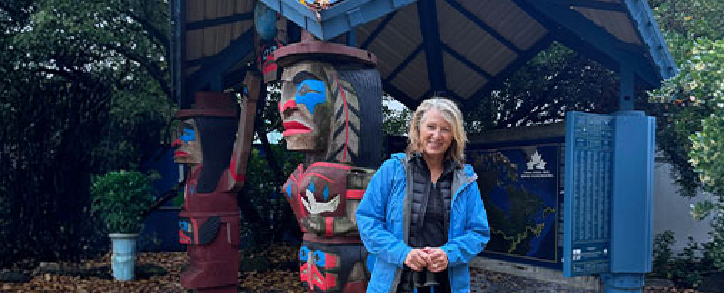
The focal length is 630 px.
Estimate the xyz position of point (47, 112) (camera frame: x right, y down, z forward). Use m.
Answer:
(-4.87, -0.53, 10.60)

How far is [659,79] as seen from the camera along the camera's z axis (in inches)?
240

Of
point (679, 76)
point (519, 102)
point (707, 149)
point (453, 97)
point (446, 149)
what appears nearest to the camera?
point (446, 149)

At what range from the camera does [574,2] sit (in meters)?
6.04

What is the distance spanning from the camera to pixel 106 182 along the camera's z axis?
9788 millimetres

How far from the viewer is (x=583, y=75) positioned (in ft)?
33.5

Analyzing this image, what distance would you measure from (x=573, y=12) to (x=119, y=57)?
8.11 meters

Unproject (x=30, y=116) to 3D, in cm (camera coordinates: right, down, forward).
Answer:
(-505, -46, 1046)

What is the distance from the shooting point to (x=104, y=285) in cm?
964

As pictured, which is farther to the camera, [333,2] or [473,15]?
[473,15]

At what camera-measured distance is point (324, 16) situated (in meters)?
4.04

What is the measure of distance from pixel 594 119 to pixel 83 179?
8562 millimetres

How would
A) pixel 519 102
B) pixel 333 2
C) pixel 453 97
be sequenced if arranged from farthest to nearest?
pixel 519 102 > pixel 453 97 > pixel 333 2

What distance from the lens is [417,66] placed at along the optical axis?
8.73 m

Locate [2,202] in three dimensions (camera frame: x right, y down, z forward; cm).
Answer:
(-534, 84, 1020)

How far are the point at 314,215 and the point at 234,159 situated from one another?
292cm

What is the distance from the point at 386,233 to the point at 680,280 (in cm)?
782

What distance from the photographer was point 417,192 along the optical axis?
3224mm

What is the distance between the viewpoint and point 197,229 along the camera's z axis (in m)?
6.97

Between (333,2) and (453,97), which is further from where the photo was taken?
(453,97)

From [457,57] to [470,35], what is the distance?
520 mm

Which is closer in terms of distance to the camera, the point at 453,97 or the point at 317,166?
the point at 317,166

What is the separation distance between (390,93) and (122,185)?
13.8ft
